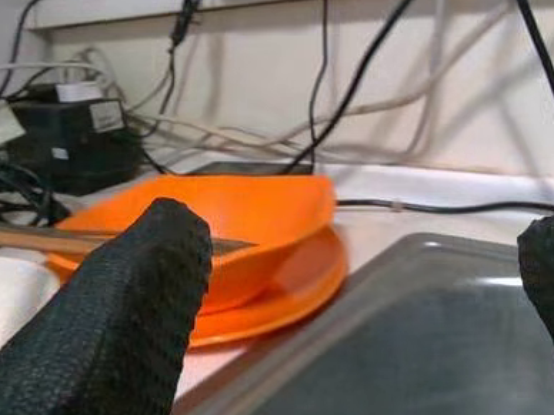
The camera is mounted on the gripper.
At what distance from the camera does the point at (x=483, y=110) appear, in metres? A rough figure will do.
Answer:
Around 0.47 metres.
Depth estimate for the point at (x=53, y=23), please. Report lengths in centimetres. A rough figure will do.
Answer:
It's about 82 centimetres away.
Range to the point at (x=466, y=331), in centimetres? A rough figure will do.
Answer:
It's about 39 centimetres away.
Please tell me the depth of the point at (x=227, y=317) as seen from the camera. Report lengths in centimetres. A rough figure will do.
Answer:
35 centimetres or so.
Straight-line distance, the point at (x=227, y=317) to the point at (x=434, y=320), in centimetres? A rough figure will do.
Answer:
It's about 14 centimetres.
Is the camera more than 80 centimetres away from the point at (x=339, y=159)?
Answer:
no
